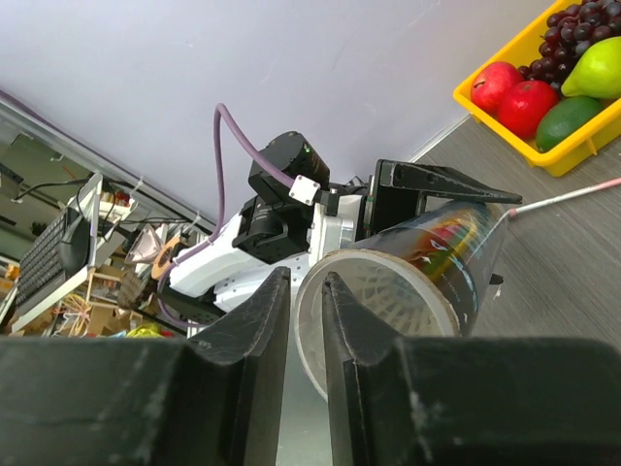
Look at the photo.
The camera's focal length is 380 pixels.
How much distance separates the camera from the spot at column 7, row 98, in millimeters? That's 604mm.
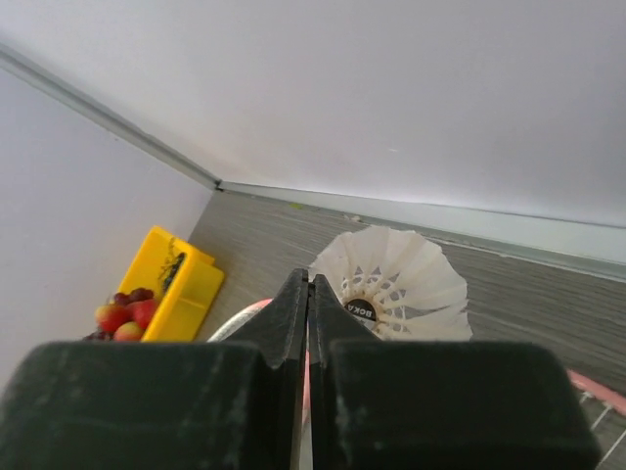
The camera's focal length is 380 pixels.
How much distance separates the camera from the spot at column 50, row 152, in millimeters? That's 617mm.
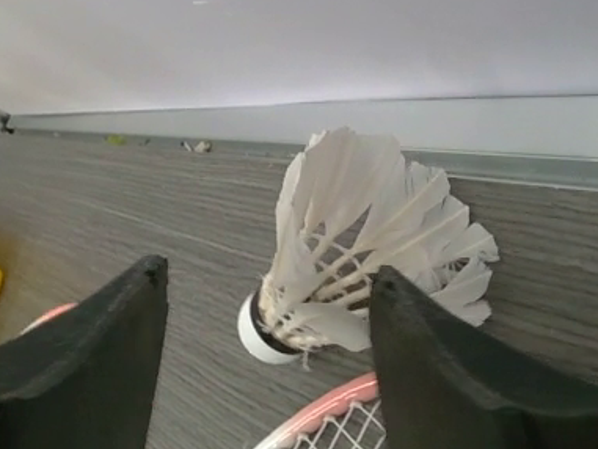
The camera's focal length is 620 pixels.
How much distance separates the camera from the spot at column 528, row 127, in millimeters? That's 181mm.
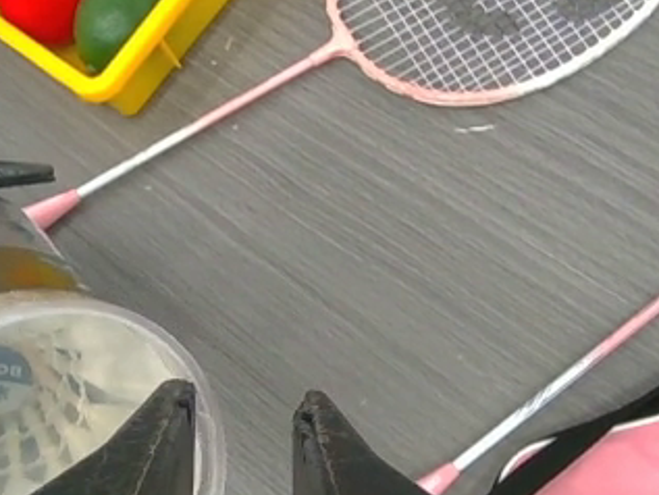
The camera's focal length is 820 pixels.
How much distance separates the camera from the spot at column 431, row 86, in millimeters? That's 537mm.
